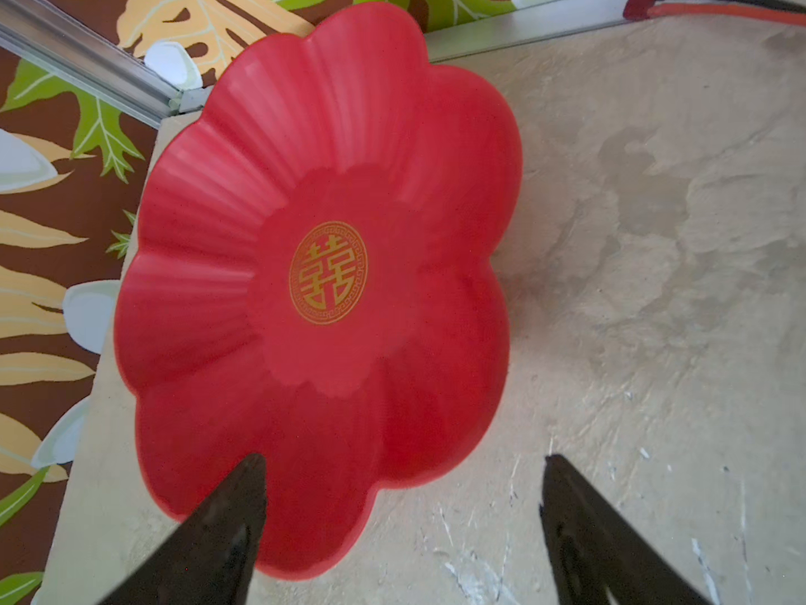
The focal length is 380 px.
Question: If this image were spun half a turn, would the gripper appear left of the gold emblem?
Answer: Yes

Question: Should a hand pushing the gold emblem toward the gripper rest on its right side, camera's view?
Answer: No

